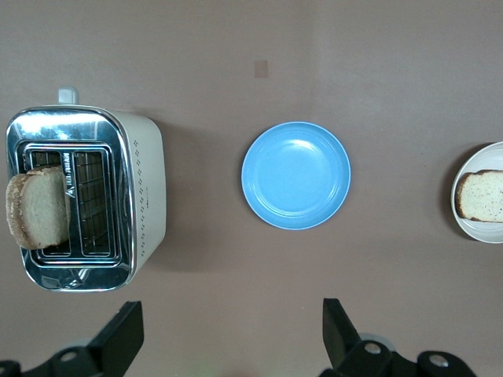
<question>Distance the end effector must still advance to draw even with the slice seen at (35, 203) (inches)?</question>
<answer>~7.9 inches</answer>
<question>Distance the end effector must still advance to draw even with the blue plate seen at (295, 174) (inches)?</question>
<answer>~16.2 inches</answer>
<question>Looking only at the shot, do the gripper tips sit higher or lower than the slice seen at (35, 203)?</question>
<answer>lower</answer>
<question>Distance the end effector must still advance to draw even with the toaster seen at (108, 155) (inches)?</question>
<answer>~8.9 inches</answer>
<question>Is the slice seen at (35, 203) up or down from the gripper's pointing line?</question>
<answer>up</answer>
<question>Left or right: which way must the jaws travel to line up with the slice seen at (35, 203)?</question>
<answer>left</answer>
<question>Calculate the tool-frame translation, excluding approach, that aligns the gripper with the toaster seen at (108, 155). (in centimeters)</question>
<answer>17.3 centimeters left, 8.9 centimeters up</answer>
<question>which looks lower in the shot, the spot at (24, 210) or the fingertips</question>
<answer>the fingertips</answer>
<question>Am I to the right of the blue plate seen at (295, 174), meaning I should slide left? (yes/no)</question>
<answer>no</answer>
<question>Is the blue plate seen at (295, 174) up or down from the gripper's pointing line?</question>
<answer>up</answer>
